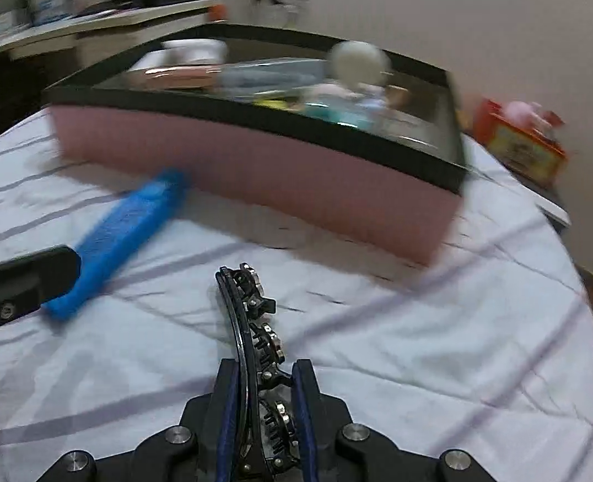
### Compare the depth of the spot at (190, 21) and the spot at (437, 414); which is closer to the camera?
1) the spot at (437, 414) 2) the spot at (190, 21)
1)

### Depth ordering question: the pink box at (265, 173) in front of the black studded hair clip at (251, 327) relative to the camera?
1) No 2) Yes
1)

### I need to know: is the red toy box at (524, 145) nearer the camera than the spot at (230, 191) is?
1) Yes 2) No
2)

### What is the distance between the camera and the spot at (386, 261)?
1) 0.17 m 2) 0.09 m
1)

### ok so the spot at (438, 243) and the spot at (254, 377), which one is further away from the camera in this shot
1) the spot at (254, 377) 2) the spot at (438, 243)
2)

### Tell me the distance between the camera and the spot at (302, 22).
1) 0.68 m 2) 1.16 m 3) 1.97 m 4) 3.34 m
2)

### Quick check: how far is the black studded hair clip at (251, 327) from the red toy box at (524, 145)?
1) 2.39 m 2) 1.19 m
2)

